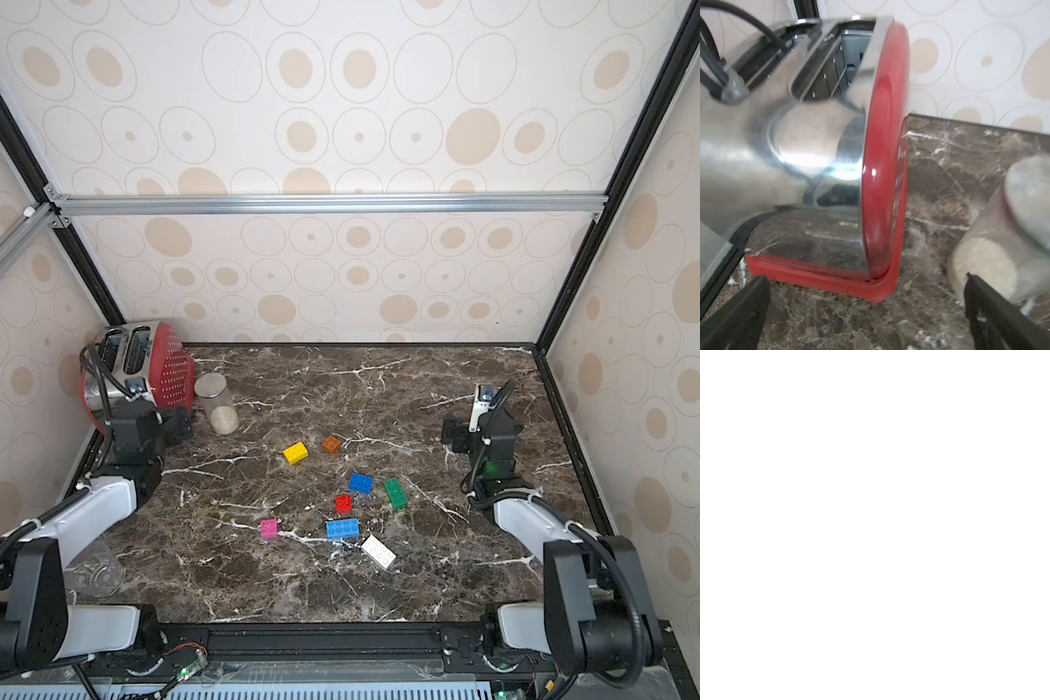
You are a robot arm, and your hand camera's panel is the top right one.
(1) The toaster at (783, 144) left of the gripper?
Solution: Yes.
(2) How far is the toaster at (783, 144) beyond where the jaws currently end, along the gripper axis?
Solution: Roughly 4.5 centimeters.
